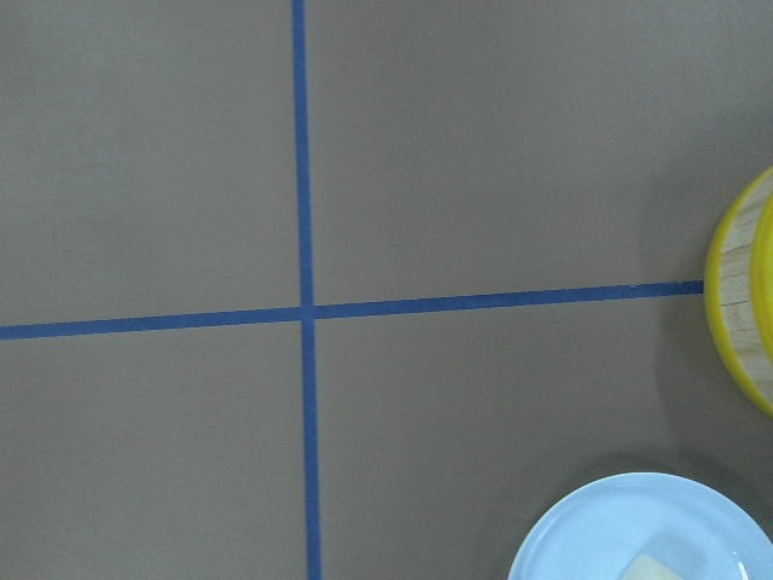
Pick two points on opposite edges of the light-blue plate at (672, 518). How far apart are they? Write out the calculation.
Physical size ≈ 13.3 cm
Edges: (534, 526), (757, 526)
Size in pixels = 757 − 534 = 223 px
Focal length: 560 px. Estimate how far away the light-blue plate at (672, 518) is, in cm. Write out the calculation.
Distance from the camera = focal length × physical size ÷ size in pixels = 560 × 13.3 ÷ 223 = 33.4 cm
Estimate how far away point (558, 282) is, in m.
0.383
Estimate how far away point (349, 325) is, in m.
0.385
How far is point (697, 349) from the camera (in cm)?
37.5
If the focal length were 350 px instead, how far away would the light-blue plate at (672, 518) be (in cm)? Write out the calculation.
Distance from the camera = focal length × physical size ÷ size in pixels = 350 × 13.3 ÷ 223 = 20.9 cm
